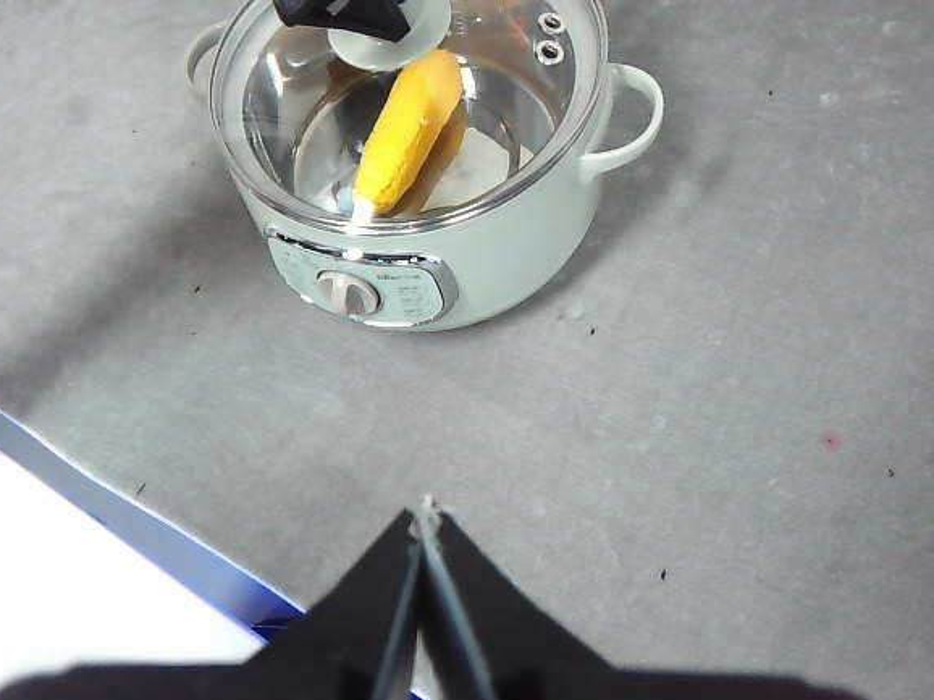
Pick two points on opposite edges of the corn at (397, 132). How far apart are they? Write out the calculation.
Actual size ≈ 3.9 cm
Endpoints: (376, 121), (429, 150)
Apparent size = √((429 - 376)² + (150 - 121)²) = 60 px
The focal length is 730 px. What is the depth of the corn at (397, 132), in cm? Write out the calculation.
Depth = focal length × actual size / apparent size = 730 × 3.9 / 60 = 47.5 cm
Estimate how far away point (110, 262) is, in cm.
58.3
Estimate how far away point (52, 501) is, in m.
0.510
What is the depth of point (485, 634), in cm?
8.6
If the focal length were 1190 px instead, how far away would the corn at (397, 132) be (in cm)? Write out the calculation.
Depth = focal length × actual size / apparent size = 1190 × 3.9 / 60 = 77.3 cm
